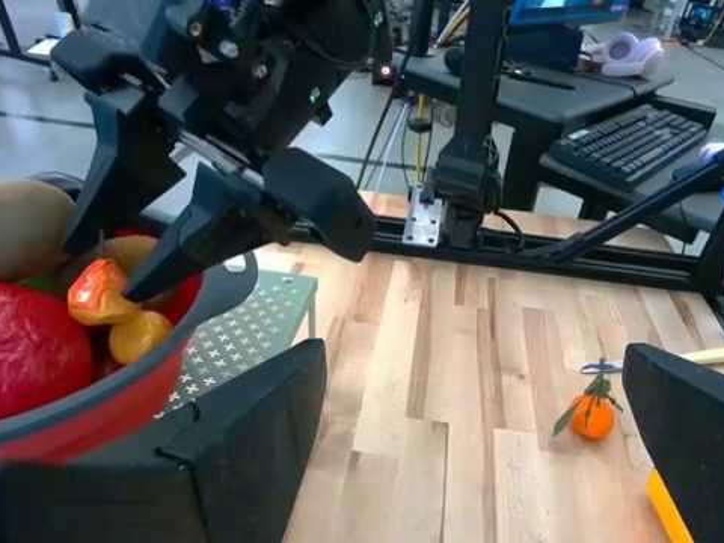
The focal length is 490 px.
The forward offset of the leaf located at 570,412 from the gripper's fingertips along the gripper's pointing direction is 0.315 m.
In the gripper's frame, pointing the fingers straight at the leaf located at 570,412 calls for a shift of 0.127 m right and 0.239 m down.
